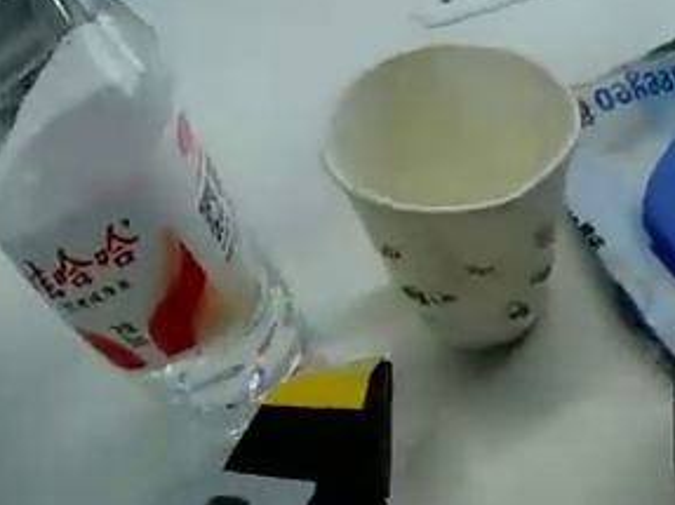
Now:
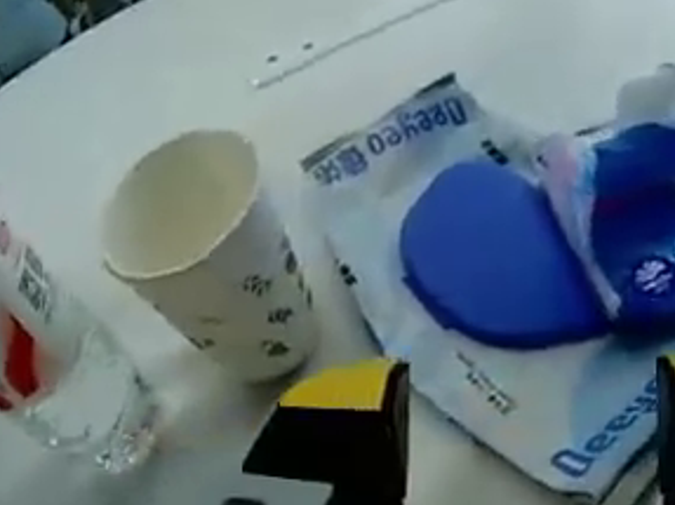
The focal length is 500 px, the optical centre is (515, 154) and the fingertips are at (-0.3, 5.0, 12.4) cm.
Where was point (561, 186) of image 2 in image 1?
out of view
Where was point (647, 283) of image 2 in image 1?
out of view
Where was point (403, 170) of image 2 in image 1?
[634, 131]
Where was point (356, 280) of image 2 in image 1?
[603, 242]
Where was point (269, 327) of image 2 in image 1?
[528, 286]
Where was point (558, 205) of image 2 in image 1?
out of view
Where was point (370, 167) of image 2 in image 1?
[597, 123]
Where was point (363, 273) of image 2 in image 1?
[607, 235]
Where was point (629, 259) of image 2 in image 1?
out of view
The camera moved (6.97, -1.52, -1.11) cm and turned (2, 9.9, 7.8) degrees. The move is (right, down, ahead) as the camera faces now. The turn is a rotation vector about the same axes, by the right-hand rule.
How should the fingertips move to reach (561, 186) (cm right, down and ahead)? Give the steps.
Match in image 1: out of view, so can't triangulate
Depth by eye: about 20.1 cm
Right of the camera = (x - centre x) * depth / focal length = (561 - 515) * 20.1 / 500 = 1.8 cm
Down from the camera = (y - centre y) * depth / focal length = (186 - 154) * 20.1 / 500 = 1.3 cm
Offset = (right, down, depth) - fingertips = (1.8, 1.3, 20.1) - (-0.3, 5.0, 12.4) = (2.1, -3.7, 7.7) cm
Between the fingers? no
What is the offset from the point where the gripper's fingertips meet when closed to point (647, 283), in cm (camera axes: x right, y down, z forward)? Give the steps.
Match in image 1: out of view, so can't triangulate
Depth by eye: about 16.9 cm
Right of the camera: about 4.7 cm
Down from the camera: about 4.6 cm
Offset = (right, down, depth) - fingertips = (4.7, 4.6, 16.9) - (-0.3, 5.0, 12.4) = (5.0, -0.4, 4.5) cm
Between the fingers? no
